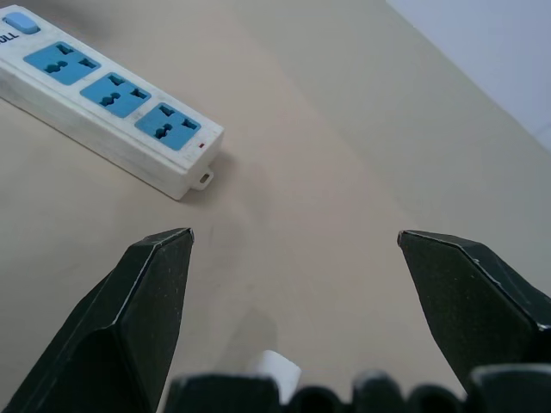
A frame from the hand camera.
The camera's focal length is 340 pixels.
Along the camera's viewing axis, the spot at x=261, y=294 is 0.19 metres out.
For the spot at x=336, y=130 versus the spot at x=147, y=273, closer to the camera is the spot at x=147, y=273.
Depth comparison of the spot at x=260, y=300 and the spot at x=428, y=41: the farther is the spot at x=428, y=41.
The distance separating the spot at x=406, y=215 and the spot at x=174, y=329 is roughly 0.24 metres.
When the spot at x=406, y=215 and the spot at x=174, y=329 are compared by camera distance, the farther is the spot at x=406, y=215.
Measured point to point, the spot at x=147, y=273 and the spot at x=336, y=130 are 0.27 metres apart.
